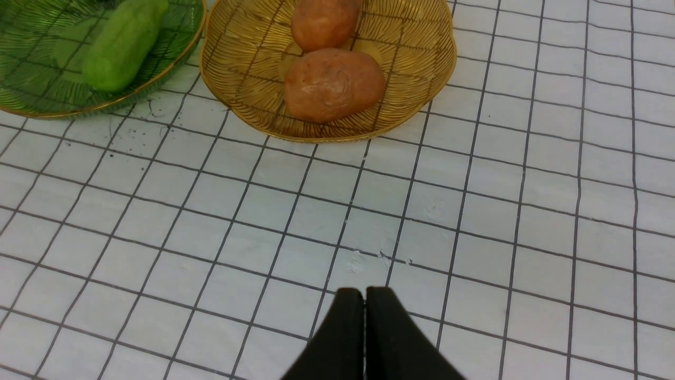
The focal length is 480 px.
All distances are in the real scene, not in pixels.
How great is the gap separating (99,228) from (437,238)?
293mm

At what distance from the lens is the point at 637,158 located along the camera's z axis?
17.35 inches

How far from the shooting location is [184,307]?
385 mm

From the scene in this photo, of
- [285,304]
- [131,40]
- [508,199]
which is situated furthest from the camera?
[131,40]

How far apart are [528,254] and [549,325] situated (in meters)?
0.059

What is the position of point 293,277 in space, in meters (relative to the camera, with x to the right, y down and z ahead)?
(-0.044, 0.065, 0.394)

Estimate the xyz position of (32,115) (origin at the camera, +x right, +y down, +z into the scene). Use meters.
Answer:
(-0.301, -0.080, 0.459)

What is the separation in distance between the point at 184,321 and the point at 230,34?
0.296m

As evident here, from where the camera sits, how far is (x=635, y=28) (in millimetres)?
520

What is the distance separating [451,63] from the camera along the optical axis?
45.4 centimetres

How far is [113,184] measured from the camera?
1.440 feet

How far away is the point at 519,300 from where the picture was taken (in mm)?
379

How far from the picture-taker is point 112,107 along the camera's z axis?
471mm

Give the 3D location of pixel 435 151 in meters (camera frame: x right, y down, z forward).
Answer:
(0.082, -0.044, 0.447)

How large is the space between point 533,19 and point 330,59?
25.6cm

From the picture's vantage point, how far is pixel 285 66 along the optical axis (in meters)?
0.500

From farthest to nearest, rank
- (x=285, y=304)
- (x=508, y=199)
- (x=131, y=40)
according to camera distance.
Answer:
(x=131, y=40), (x=508, y=199), (x=285, y=304)

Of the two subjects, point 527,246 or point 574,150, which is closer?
point 527,246

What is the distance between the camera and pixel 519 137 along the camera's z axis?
1.489 feet

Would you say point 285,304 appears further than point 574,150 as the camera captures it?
No

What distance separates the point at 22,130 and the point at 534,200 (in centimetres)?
49.1

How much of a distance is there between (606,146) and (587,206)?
0.230 feet

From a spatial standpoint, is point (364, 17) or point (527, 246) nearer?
point (527, 246)
